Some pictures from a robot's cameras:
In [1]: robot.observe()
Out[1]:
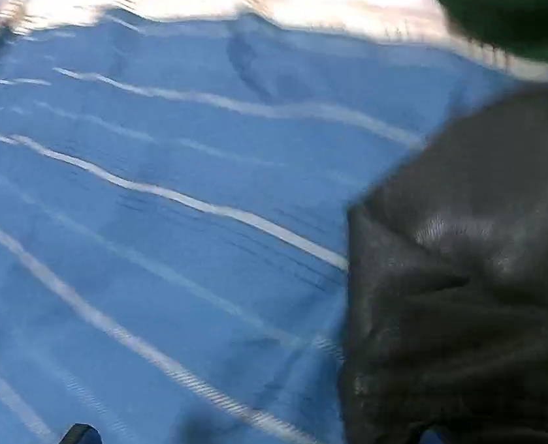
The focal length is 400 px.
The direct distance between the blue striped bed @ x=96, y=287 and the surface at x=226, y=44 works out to 18.0 cm.
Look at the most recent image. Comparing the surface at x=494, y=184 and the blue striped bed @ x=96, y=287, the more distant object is the blue striped bed @ x=96, y=287.
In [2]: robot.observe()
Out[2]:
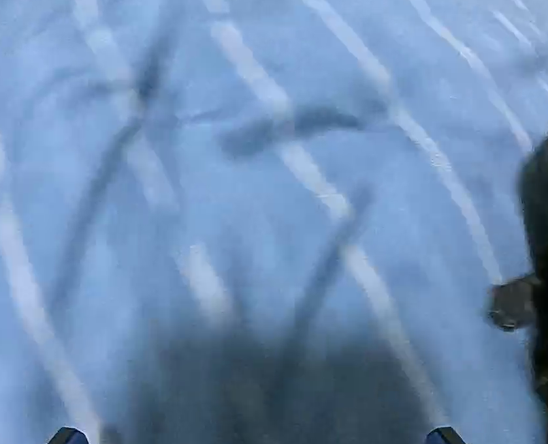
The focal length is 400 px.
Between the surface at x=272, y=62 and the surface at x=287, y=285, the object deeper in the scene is the surface at x=272, y=62.
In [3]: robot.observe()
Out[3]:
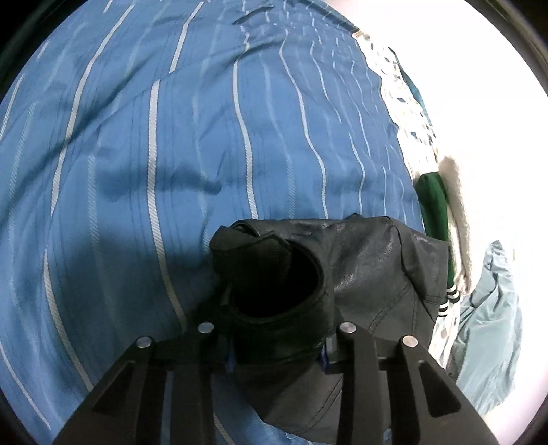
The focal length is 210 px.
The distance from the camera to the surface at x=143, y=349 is 6.3 cm.
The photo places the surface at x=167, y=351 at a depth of 6.7 cm.
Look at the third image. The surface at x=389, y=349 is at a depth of 7.0 cm.
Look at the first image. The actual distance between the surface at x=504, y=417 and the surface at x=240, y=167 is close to 15.9 cm.
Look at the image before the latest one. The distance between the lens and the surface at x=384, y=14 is 21.6 cm.
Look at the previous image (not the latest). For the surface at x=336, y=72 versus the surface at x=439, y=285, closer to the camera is the surface at x=439, y=285.
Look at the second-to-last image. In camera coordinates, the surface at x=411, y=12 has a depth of 22.3 cm.
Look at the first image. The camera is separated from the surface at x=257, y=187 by 19.2 cm.
